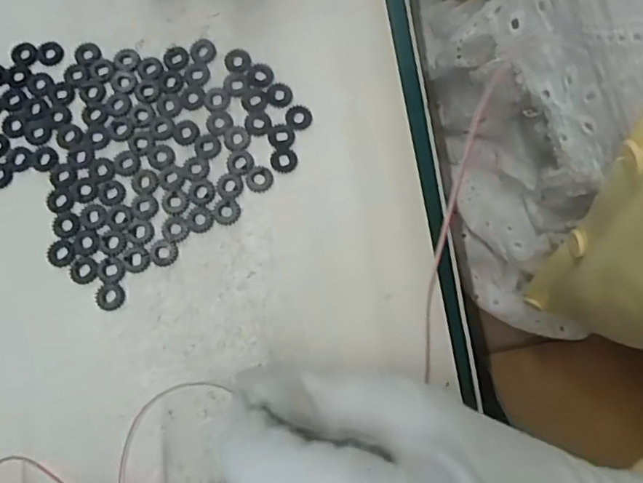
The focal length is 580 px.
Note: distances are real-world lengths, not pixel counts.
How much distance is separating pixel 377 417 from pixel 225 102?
0.137 m

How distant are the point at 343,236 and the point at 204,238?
5.4cm

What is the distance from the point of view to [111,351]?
0.704 ft

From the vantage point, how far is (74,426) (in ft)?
0.680

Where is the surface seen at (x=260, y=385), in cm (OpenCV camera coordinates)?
(-1.9, 4.4, 17.8)

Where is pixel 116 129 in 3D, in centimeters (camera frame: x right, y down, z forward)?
(-8.4, -4.5, 23.5)

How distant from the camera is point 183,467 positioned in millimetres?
206

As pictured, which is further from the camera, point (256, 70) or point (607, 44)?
point (256, 70)

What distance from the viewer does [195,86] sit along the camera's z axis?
23.7 cm

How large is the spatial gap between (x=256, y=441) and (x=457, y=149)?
24.5 centimetres

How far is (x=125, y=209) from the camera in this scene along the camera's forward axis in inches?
8.91

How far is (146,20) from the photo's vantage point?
0.810ft

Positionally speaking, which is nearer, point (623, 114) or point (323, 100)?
point (623, 114)

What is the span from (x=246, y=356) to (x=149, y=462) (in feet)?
0.163

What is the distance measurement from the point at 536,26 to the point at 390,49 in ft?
0.201

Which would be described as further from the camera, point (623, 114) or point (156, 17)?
point (156, 17)

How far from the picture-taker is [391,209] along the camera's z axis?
0.224 meters

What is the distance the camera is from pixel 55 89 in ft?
0.781

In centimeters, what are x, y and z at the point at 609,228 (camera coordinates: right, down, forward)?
(11.4, -0.5, 22.8)

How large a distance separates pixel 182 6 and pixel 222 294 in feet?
0.414

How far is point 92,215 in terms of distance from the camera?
0.226 metres
